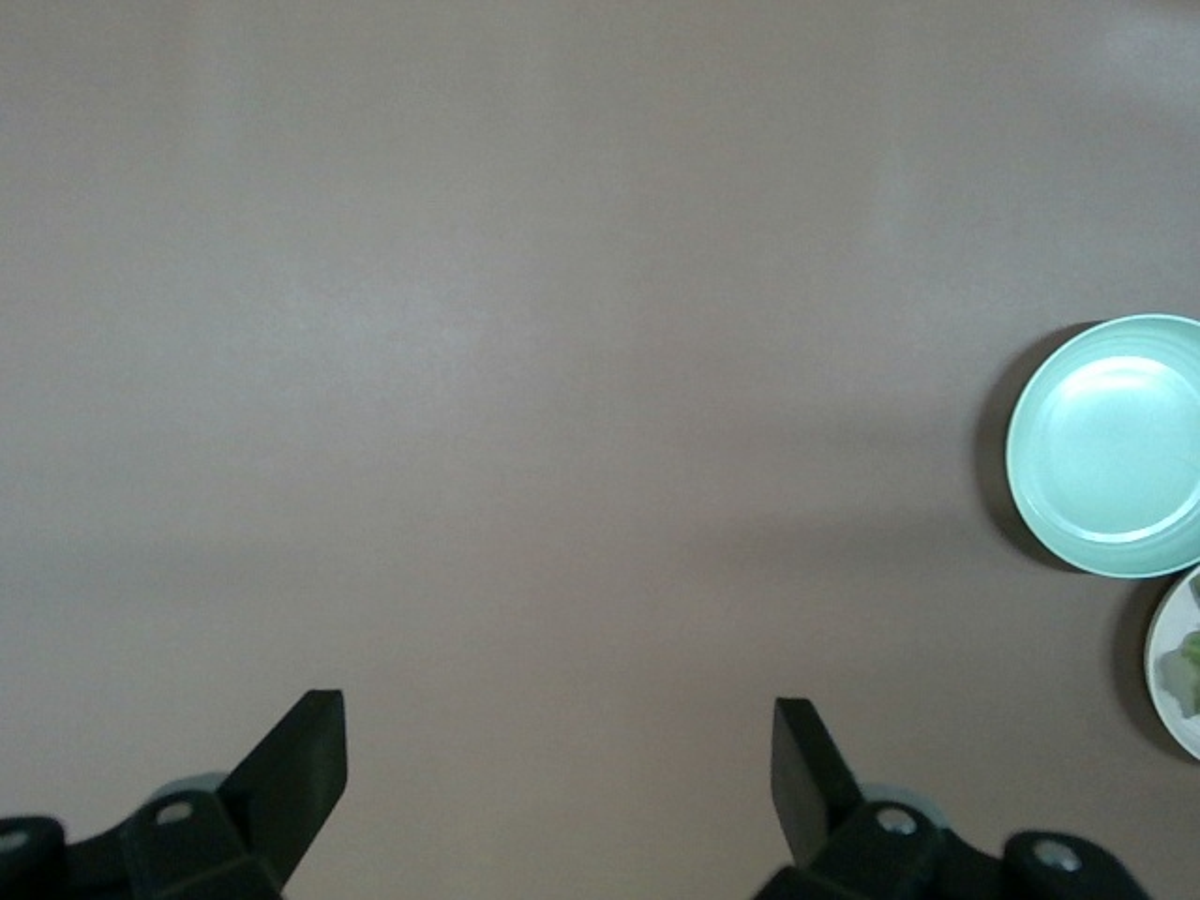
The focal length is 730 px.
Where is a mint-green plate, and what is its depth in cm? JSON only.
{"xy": [1107, 420], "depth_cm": 55.4}
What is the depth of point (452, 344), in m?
0.566
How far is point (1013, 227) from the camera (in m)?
0.547
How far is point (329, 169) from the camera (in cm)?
55.3
